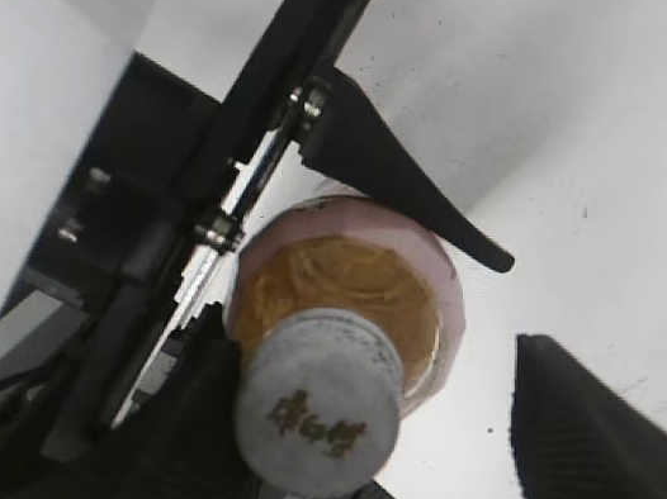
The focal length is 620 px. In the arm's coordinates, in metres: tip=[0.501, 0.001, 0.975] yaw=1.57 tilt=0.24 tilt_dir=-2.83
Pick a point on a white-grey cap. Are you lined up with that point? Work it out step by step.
White-grey cap: pixel (317, 414)
Where the gripper would land: (381, 385)
Gap right in the image ≈ -0.010 m
Gap up in the image ≈ 0.002 m
Image right, in the arm's axes = (cos(yaw), sin(yaw)) = (cos(1.57), sin(1.57)) = (0.001, 1.000)
Image up, in the arm's axes = (-sin(yaw), cos(yaw)) = (-1.000, 0.001)
Move = gap right × image right + gap up × image up = -0.010 × (0.001, 1.000) + 0.002 × (-1.000, 0.001) = (-0.002, -0.010) m
Target = tip + move = (0.501, 0.001) + (-0.002, -0.010) = (0.499, -0.009) m
Distance to move = √((-0.002)² + (-0.010)²) = 0.010 m
Lined up (within 0.02 m)? 0.010 < 0.02, so yes
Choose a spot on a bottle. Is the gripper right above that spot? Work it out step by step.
Bottle: pixel (346, 322)
Where the gripper would land: (381, 385)
Gap right in the image ≈ -0.006 m
Gap up in the image ≈ 0.015 m
Image right, in the arm's axes = (cos(yaw), sin(yaw)) = (cos(1.57), sin(1.57)) = (0.001, 1.000)
Image up, in the arm's axes = (-sin(yaw), cos(yaw)) = (-1.000, 0.001)
Move = gap right × image right + gap up × image up = -0.006 × (0.001, 1.000) + 0.015 × (-1.000, 0.001) = (-0.015, -0.006) m
Target = tip + move = (0.501, 0.001) + (-0.015, -0.006) = (0.486, -0.005) m
Distance to move = √((-0.015)² + (-0.006)²) = 0.016 m
Lined up (within 0.02 m)? 0.016 < 0.02, so yes
